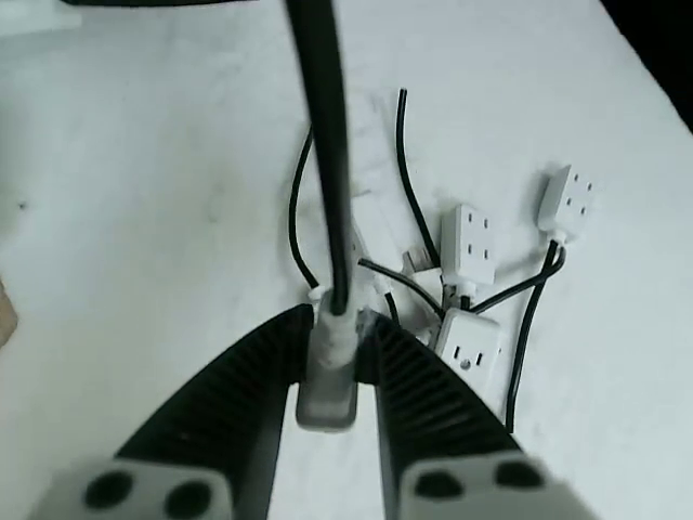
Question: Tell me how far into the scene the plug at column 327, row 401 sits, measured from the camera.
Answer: I'd say 0.116 m.

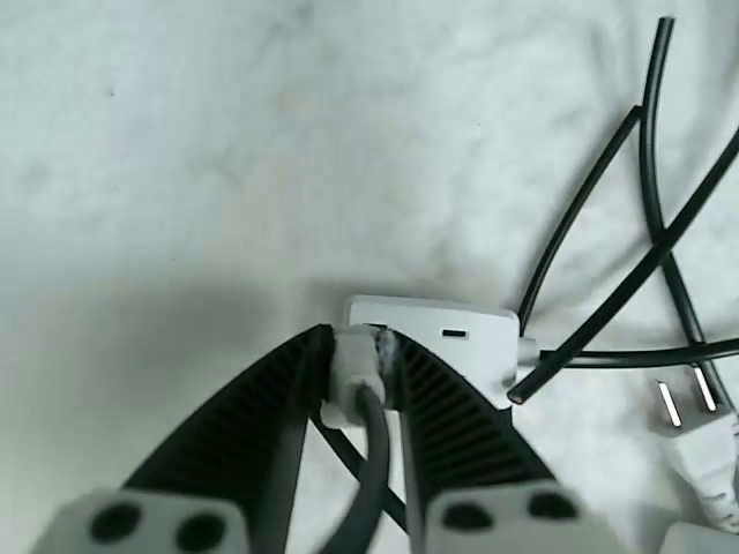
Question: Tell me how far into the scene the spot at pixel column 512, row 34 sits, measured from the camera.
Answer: I'd say 0.168 m.

